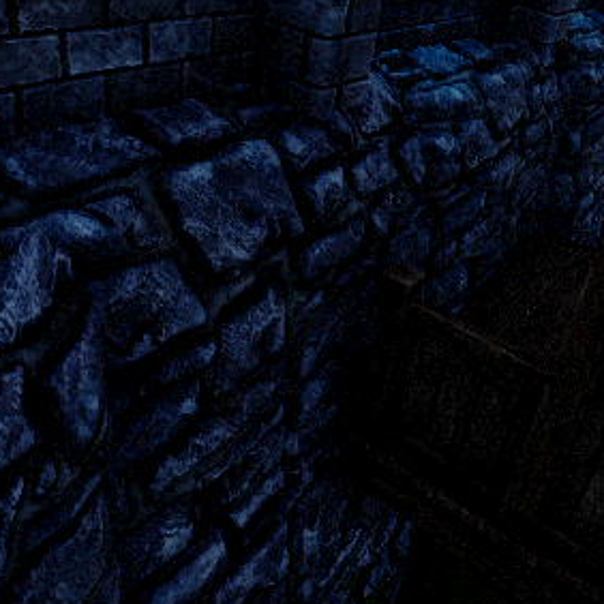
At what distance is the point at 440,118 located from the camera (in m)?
4.25

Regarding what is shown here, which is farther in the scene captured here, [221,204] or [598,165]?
[598,165]

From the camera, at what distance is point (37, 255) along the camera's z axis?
229cm

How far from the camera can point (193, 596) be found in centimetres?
334

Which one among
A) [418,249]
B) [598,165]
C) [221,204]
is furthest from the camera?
[598,165]

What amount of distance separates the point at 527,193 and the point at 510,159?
2.99ft

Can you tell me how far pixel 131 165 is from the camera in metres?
2.72

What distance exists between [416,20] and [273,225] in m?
2.16

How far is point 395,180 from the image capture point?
3.83 meters

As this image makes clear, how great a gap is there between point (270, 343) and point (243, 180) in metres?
0.77

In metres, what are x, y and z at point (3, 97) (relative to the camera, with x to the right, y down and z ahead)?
(-1.05, -0.74, 2.52)

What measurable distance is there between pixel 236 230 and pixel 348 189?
877 mm

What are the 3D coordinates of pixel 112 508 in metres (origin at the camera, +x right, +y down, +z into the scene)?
(-0.64, 0.70, 2.60)

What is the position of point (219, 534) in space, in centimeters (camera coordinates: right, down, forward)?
(-36, 106, 342)

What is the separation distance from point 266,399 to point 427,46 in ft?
9.09

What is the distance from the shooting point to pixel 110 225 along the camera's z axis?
254 cm

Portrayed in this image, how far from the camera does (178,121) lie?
2.97m

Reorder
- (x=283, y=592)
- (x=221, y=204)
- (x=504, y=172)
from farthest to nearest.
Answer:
(x=504, y=172) → (x=283, y=592) → (x=221, y=204)

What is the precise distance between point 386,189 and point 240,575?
2.15 m

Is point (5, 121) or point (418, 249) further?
point (418, 249)

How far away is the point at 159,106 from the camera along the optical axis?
10.1ft

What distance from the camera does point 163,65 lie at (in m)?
2.97

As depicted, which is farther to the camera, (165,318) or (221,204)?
(221,204)
